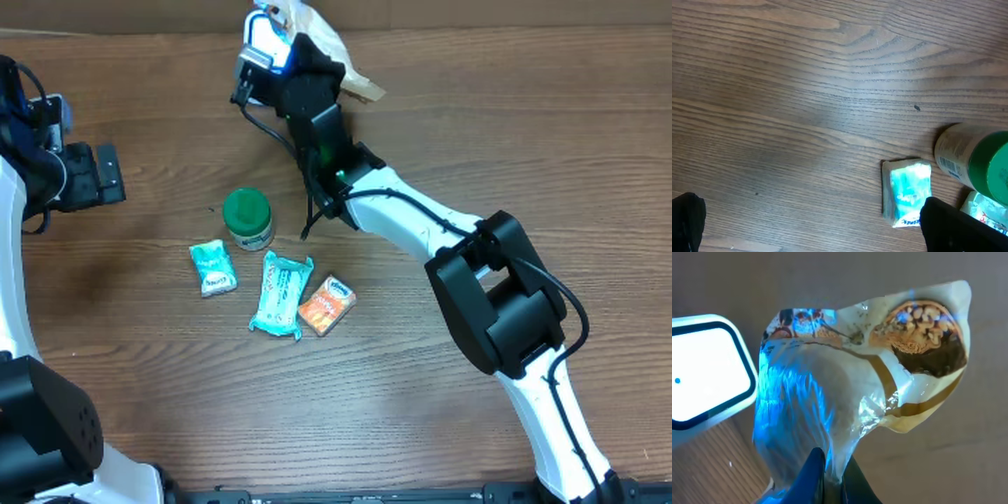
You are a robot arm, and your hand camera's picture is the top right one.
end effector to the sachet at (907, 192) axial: 4.8 inches
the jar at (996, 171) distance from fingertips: 7.4 inches
